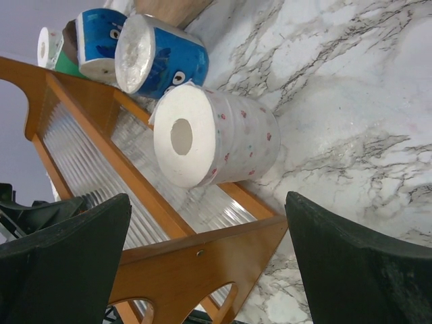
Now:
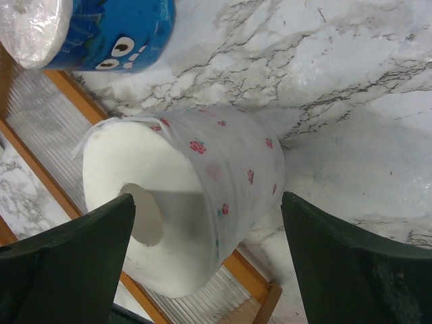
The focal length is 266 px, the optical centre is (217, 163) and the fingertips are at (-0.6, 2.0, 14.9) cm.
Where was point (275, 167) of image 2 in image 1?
[268, 123]
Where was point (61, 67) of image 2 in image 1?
[147, 92]
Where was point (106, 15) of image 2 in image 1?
[170, 59]
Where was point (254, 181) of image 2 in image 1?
[246, 117]
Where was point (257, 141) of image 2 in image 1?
[253, 106]
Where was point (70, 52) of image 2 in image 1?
[152, 78]
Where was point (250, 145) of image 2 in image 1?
[247, 106]
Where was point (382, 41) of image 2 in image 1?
[314, 37]
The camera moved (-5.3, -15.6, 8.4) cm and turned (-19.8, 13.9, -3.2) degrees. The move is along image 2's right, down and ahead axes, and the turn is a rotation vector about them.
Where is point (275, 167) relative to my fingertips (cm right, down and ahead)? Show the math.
Same point in image 1: (268, 123)
Lens distortion: small
Without the rotation = (268, 123) rotated by (19.8, -13.9, 3.2) degrees = (210, 22)
Shift in y = 22 − 167 = -145 px
Pixels from centre = 22 − 163 = -141 px
Depth = (focal length × move down − pixels from centre × move ahead) ÷ shift = (266 × (-15.6) − (-141) × 8.4) ÷ (-145) = (-4149.6 − (-1184.4)) ÷ (-145) = -2965.2 ÷ (-145) = 20.4 cm
Right of the camera = (x − centre x) × depth ÷ focal length = (275 − 217) × 20.4 ÷ 266 = 4.4 cm
Down from the camera = (y − centre y) × depth ÷ focal length = (167 − 163) × 20.4 ÷ 266 = 0.3 cm
Offset = (right, down, depth) − fingertips = (4.4, 0.3, 20.4) − (-0.6, 2.0, 14.9) = (5.0, -1.7, 5.5) cm
Between the fingers? no
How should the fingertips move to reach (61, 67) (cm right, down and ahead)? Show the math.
Same point in image 1: (147, 92)
Lens distortion: small
Without the rotation = (147, 92) rotated by (19.8, -13.9, 3.2) degrees = (58, -46)
Shift in y = -46 − 67 = -113 px
Pixels from centre = -46 − 163 = -209 px
Depth = (focal length × move down − pixels from centre × move ahead) ÷ shift = (266 × (-15.6) − (-209) × 8.4) ÷ (-113) = (-4149.6 − (-1755.6)) ÷ (-113) = -2394 ÷ (-113) = 21.2 cm
Right of the camera ≈ -12.6 cm
Down from the camera ≈ -7.7 cm
Offset = (right, down, depth) − fingertips = (-12.6, -7.7, 21.2) − (-0.6, 2.0, 14.9) = (-12.0, -9.7, 6.3) cm
Between the fingers? no
